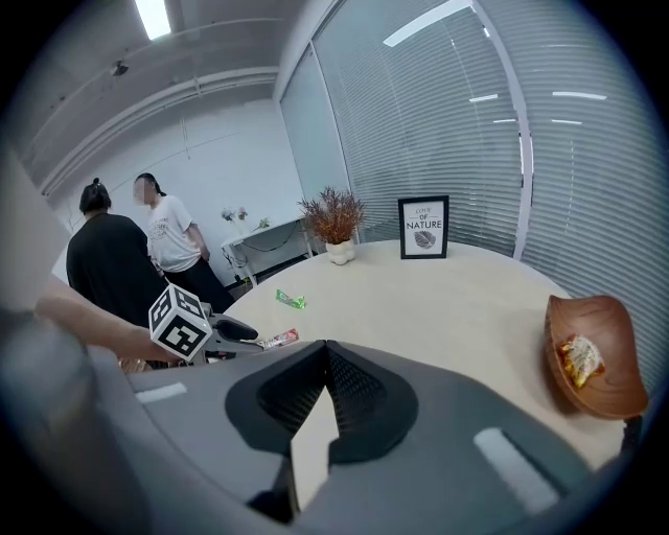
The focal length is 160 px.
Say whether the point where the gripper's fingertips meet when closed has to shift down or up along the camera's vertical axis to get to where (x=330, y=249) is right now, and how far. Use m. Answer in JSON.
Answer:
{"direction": "up", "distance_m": 0.113}

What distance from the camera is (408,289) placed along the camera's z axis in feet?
1.224

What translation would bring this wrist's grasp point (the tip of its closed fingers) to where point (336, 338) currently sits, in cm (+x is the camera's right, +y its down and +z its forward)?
(1.4, 9.0, 19.0)

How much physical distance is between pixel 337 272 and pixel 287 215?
174.0 cm

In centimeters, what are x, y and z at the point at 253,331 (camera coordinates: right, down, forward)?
(-17.3, 14.5, 31.1)

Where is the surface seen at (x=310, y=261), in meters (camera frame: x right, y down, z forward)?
(-0.092, -0.017, 0.671)

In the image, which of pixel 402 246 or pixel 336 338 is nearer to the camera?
pixel 336 338

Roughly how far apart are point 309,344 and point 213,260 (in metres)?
2.214

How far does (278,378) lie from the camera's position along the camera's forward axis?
62 mm

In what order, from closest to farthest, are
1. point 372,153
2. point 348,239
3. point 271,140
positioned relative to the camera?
point 348,239, point 372,153, point 271,140

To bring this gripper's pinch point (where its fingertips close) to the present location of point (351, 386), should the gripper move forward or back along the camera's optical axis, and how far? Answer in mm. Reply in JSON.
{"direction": "back", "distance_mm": 33}

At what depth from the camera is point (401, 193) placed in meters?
0.809

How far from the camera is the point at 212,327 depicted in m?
0.233

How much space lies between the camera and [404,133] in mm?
616

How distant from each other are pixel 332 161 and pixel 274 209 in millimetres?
1053

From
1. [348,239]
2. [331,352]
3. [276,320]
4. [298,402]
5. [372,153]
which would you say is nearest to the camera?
[298,402]

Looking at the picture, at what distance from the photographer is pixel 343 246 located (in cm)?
54.6

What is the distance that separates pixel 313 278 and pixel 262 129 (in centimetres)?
226.4

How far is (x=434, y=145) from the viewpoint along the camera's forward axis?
1.744 feet

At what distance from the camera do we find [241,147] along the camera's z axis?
1.546 meters

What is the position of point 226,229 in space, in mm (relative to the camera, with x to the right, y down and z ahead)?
(-1314, -451, 1716)

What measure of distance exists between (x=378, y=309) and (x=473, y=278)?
277mm

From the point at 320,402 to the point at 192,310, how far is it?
230 mm

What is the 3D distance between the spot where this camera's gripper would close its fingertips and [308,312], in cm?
28.6

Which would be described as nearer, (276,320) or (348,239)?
(276,320)

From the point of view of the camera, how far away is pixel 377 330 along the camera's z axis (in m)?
0.289

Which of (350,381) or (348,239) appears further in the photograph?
(348,239)
